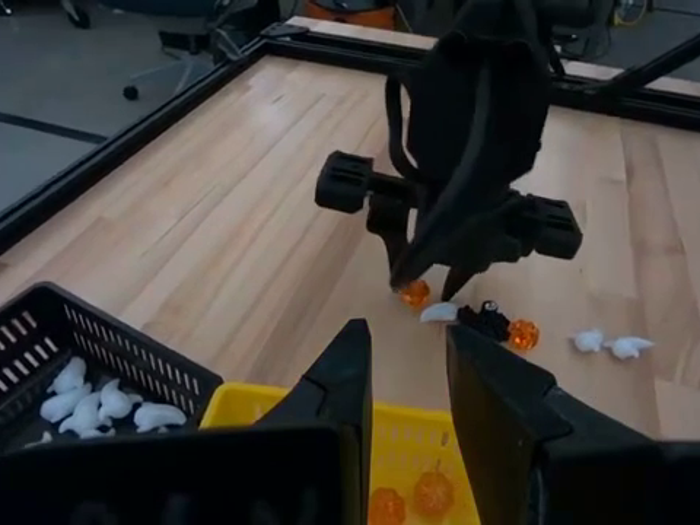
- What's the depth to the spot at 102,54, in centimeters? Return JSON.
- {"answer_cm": 308.6}
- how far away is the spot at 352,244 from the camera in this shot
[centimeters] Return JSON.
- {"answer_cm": 43.2}
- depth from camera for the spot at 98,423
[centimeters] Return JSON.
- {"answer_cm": 29.6}
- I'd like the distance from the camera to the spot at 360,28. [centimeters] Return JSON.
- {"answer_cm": 82.1}
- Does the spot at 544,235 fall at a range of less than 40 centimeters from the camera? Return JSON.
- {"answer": true}
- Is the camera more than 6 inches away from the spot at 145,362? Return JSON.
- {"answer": true}
